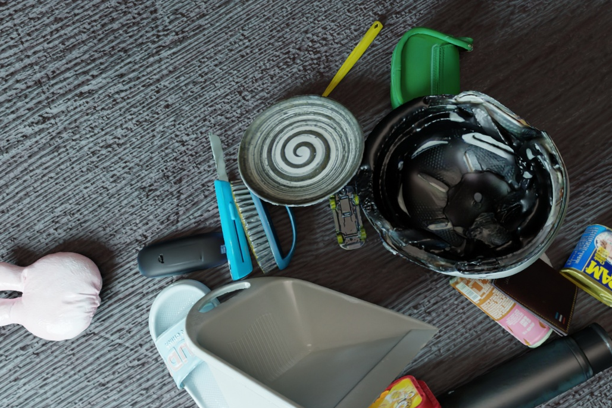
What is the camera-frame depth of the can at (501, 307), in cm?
76.5
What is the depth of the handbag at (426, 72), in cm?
78.2
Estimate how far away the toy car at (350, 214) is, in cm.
77.9
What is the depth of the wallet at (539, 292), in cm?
75.2
